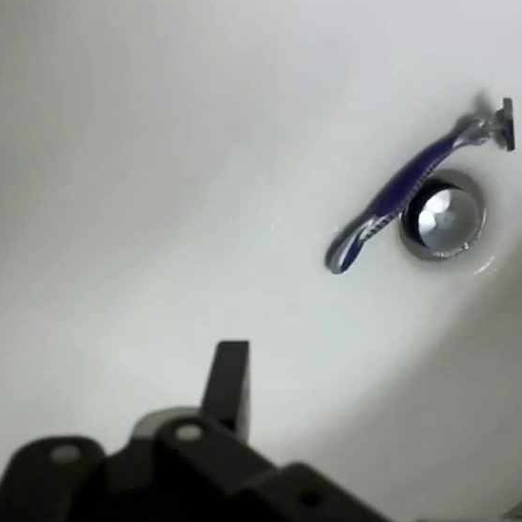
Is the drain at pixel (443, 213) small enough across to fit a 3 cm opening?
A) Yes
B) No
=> B
